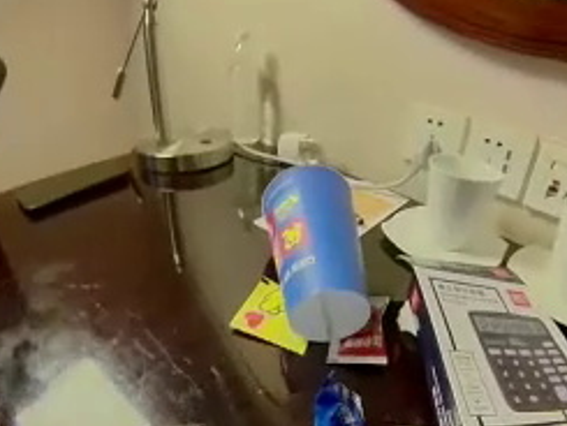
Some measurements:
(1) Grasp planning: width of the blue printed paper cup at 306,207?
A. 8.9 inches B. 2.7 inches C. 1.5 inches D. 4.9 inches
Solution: B
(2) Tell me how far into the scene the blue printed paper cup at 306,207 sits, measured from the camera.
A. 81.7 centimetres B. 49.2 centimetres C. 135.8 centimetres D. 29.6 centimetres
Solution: D
